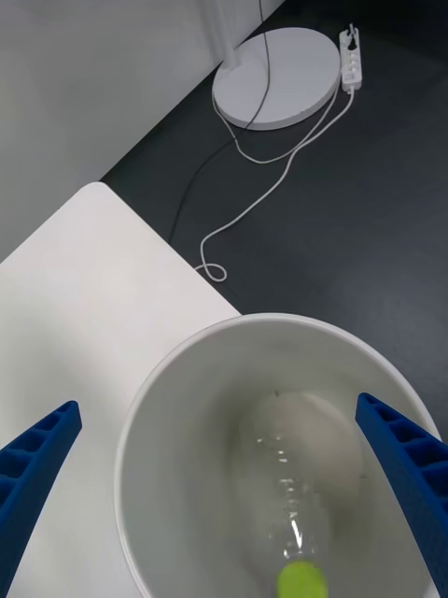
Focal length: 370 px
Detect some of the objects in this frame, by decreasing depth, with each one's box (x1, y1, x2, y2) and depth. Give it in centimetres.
1. white round lamp base: [213, 28, 341, 130]; 159.5 cm
2. white power strip: [340, 24, 362, 93]; 158.8 cm
3. clear plastic bottle: [240, 413, 329, 598]; 39.5 cm
4. white bucket: [115, 314, 440, 598]; 28.4 cm

